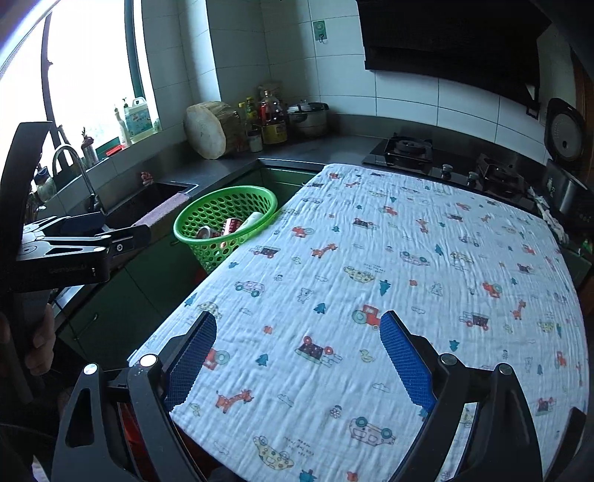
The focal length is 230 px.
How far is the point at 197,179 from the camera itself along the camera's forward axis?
82.6 cm

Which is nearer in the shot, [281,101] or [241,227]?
[241,227]

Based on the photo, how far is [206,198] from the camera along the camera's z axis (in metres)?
0.618

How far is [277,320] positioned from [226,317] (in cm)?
7.7

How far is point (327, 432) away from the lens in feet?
0.609

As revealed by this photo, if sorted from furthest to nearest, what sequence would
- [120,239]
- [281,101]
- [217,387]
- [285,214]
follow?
[281,101] > [285,214] > [217,387] > [120,239]

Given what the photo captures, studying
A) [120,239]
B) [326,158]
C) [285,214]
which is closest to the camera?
[120,239]

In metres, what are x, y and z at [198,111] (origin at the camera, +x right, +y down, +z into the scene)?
(-0.450, -0.654, 0.838)

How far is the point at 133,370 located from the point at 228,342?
0.240 metres

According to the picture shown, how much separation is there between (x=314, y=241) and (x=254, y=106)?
3.131 feet

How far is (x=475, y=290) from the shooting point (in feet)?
0.939

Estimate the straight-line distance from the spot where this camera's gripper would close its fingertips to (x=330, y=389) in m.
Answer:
0.158

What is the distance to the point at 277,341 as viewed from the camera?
28.1 cm

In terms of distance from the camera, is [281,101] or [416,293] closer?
[416,293]

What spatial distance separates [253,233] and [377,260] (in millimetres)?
251

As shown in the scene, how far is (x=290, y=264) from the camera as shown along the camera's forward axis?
1.269 ft

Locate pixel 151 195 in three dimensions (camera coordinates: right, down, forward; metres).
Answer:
(-0.690, -0.274, 0.908)

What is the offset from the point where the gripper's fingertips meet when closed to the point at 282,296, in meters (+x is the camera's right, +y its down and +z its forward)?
(-0.022, 0.029, 0.208)

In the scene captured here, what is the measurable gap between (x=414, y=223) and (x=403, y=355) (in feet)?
1.366

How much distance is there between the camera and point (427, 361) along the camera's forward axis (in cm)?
7.0

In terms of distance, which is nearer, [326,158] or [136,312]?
[136,312]

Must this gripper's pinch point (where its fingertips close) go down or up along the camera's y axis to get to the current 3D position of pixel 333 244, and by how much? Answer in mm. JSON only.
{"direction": "up", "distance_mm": 50}

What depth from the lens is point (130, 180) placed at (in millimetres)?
853

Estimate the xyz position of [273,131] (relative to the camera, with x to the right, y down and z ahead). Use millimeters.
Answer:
(-109, -577, 974)

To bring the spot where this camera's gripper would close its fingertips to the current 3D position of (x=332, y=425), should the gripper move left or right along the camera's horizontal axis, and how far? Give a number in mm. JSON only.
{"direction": "right", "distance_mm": 38}

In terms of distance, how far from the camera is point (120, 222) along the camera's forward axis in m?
0.800

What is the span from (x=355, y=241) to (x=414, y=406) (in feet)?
0.976
